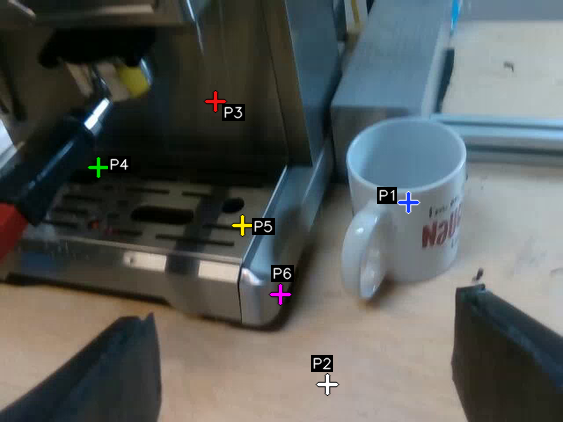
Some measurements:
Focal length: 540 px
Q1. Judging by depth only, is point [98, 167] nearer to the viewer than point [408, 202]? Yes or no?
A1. no

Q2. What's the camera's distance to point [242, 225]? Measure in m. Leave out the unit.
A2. 0.408

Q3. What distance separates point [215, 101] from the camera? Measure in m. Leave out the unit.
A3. 0.435

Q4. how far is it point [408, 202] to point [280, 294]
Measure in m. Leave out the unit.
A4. 0.115

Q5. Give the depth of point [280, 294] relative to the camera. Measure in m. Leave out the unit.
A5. 0.393

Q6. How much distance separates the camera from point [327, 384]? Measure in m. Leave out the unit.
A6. 0.369

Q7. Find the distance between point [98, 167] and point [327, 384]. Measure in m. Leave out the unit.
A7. 0.286

